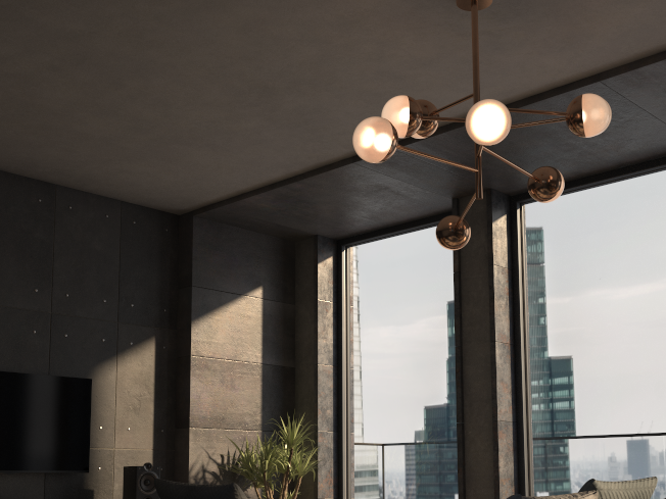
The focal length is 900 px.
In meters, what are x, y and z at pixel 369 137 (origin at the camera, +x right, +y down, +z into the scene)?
(0.15, -0.45, 3.76)

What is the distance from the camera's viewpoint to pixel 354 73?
5270mm

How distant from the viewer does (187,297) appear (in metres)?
7.66

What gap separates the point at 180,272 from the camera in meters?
7.79

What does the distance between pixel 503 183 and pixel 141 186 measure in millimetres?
2802

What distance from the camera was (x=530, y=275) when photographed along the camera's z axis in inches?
277

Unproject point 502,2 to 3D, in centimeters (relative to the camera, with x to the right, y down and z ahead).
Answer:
(82, -118, 452)

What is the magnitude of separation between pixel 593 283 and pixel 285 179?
8.02ft

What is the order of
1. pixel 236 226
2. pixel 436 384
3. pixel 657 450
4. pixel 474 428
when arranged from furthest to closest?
pixel 236 226 > pixel 436 384 > pixel 474 428 > pixel 657 450

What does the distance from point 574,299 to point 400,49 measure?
267 centimetres

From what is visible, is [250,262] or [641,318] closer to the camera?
[641,318]

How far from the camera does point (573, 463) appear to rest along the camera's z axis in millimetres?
6458

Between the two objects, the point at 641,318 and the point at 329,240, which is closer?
the point at 641,318

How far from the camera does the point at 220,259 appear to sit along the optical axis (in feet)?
26.0

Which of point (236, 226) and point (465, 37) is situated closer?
point (465, 37)

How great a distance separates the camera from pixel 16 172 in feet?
22.6

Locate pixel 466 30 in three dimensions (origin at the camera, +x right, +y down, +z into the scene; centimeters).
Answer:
(68, -111, 478)

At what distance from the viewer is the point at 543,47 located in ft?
16.3

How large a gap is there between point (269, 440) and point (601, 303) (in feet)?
10.4

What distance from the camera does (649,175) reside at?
6.50 metres

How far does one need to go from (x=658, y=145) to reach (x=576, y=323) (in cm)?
139

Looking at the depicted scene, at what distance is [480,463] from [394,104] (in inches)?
138

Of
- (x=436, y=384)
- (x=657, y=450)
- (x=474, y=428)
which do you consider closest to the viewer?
(x=657, y=450)
